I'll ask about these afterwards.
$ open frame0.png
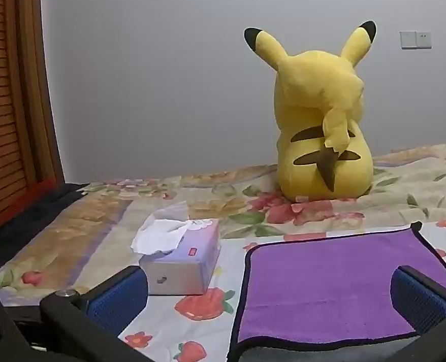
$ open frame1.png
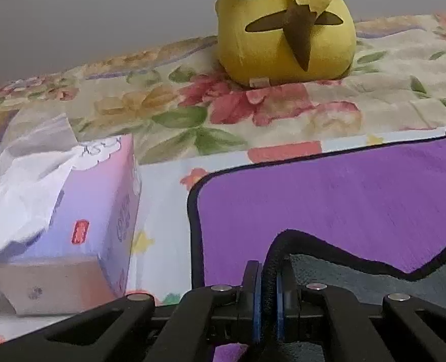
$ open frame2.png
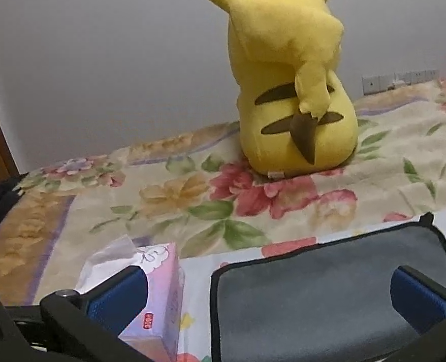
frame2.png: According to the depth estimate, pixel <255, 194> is 0.67 m from the camera.
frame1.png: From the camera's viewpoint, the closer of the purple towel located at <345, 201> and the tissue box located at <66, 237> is the tissue box.
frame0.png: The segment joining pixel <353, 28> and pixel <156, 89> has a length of 1.04 m.
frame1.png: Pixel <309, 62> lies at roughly 0.54 m from the camera.
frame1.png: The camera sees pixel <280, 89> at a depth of 0.54 m.
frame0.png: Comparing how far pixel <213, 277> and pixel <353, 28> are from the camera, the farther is pixel <353, 28>.
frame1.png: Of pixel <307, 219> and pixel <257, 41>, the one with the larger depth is pixel <257, 41>.
